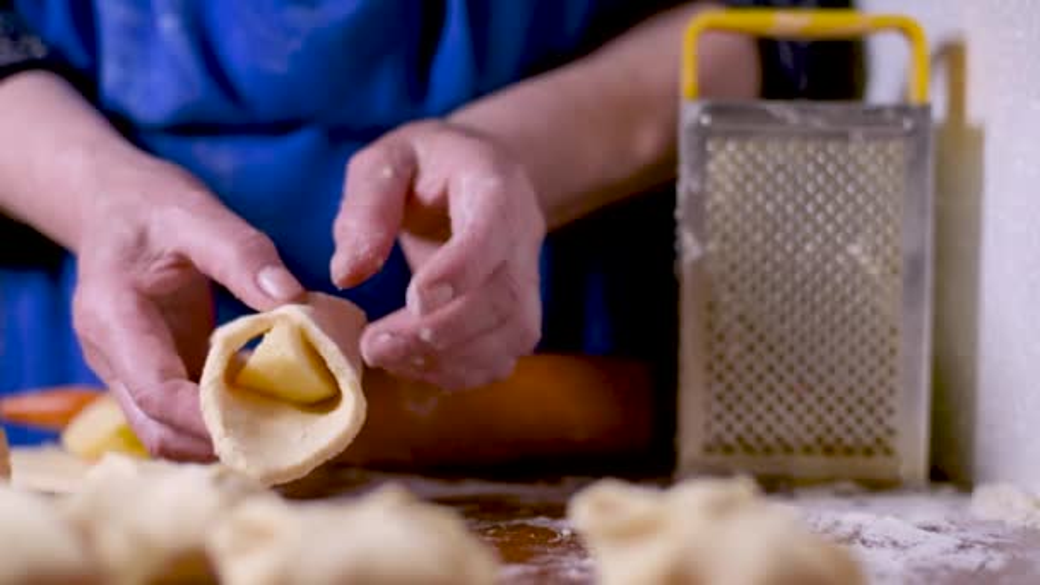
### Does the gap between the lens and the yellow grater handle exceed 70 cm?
yep

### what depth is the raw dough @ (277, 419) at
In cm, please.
roughly 73.6 cm

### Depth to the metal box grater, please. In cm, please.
roughly 87.3 cm

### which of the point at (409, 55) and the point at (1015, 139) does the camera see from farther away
the point at (409, 55)

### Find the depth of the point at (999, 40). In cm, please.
roughly 81.3 cm

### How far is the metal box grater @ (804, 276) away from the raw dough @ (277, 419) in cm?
roughly 27.6 cm

